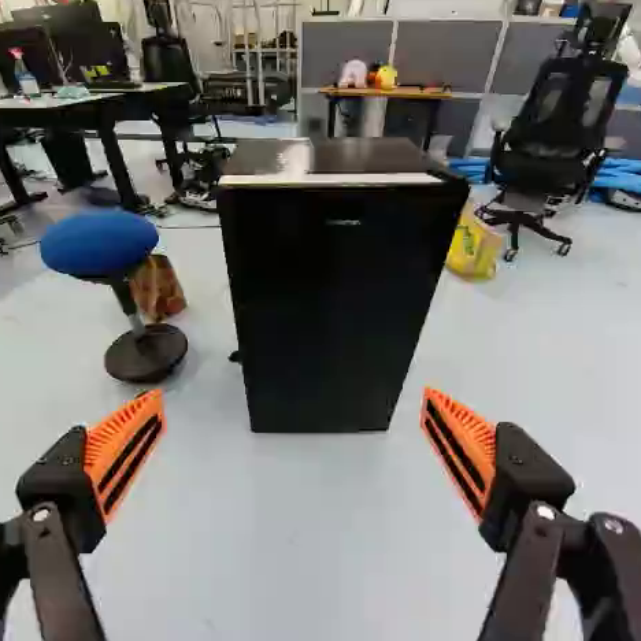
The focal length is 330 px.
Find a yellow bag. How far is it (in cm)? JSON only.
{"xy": [473, 247], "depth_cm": 168.6}
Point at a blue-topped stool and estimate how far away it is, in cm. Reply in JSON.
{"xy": [99, 241], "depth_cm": 88.0}
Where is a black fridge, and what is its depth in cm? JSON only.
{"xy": [337, 278], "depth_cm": 69.4}
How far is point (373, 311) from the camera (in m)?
0.754
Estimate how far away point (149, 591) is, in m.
0.754
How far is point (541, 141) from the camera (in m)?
1.728
